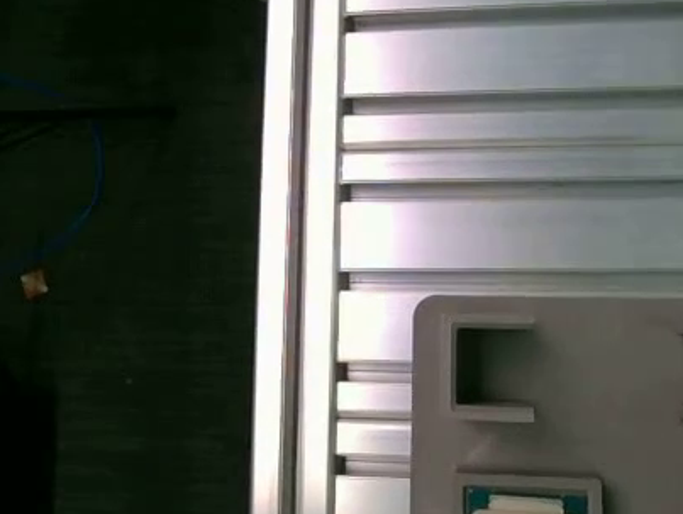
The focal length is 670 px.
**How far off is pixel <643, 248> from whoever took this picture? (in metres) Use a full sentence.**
The estimated depth of pixel <643, 248> from the camera is 0.276 metres.

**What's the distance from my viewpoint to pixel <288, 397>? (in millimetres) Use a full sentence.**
From the viewpoint of this photo, pixel <288, 397> is 291 millimetres away.

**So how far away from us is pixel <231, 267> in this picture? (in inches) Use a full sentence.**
Measured from the camera, pixel <231, 267> is 50.4 inches away.

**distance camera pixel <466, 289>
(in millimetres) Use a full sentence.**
In camera coordinates, pixel <466, 289> has a depth of 287 millimetres.

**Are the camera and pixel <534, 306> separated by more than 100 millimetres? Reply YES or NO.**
YES

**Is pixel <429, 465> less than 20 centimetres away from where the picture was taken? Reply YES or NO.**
NO

